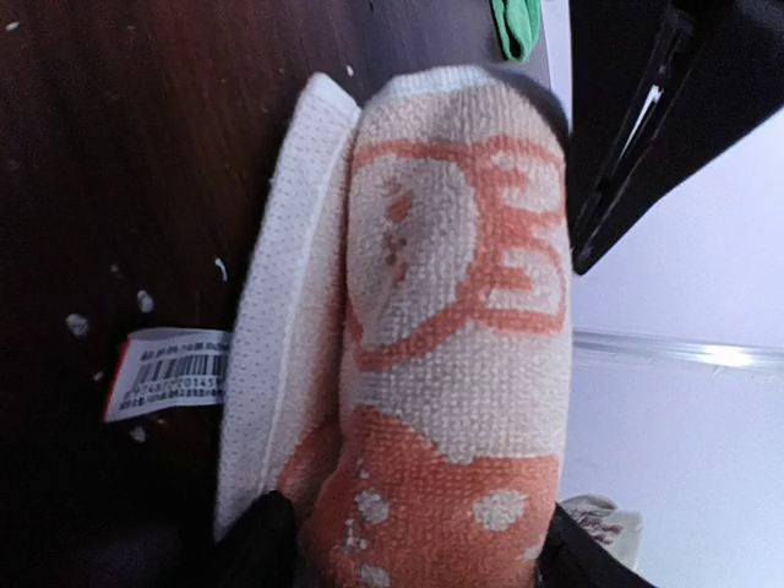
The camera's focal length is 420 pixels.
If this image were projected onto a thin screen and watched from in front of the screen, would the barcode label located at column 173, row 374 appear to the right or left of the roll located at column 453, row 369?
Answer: Left
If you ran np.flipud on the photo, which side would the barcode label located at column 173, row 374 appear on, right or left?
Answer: Left
